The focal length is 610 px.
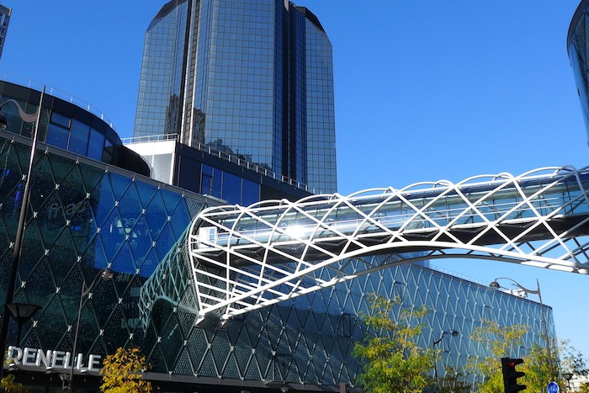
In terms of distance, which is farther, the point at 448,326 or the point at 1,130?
the point at 448,326

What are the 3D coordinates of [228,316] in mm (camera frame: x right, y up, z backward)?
(-4790, -8692, -44436)

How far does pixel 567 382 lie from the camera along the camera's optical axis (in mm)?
60379

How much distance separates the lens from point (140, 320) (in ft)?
130

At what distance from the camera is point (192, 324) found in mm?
43602

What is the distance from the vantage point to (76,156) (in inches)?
1497

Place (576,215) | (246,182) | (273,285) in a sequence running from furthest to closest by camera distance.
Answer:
1. (246,182)
2. (273,285)
3. (576,215)

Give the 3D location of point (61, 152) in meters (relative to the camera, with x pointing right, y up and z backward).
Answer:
(-14.32, 2.70, -37.26)

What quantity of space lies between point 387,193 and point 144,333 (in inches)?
720

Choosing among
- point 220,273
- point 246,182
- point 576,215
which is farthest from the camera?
point 246,182

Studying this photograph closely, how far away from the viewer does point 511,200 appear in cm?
3637

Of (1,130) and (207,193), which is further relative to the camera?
(207,193)

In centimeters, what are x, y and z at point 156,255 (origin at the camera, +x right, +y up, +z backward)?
(-945, -403, -4192)

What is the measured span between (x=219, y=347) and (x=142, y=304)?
765 cm

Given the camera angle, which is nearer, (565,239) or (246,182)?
(565,239)

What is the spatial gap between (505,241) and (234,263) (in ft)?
67.4

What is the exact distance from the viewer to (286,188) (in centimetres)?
6557

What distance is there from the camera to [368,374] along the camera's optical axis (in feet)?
159

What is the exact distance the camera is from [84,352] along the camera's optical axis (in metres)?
35.9

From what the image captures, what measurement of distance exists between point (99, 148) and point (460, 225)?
26.3 meters

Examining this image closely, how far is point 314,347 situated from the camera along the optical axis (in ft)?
177

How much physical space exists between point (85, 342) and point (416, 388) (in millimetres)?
25880

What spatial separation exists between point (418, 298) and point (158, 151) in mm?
33900
